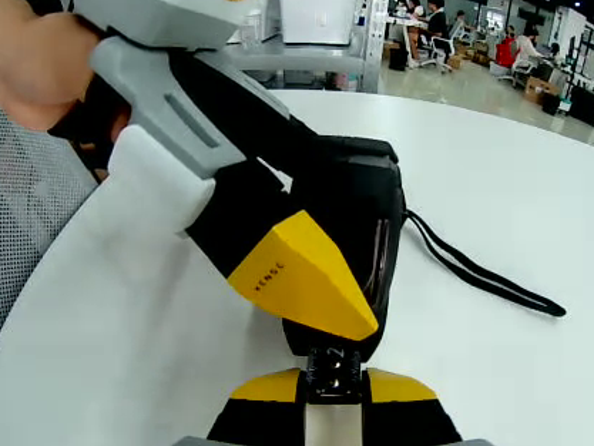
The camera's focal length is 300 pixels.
the spot at pixel [408, 123] rearward offset from the spot at pixel [440, 396]:
22.8 cm.
closer to camera (the spot at pixel [140, 305] vs the spot at pixel [503, 198]):
The spot at pixel [140, 305].
the spot at pixel [164, 396] depth:
12.1 cm.
the spot at pixel [175, 426] depth:
11.0 cm.
the spot at pixel [550, 207] distance from viewpoint:
21.8 cm.
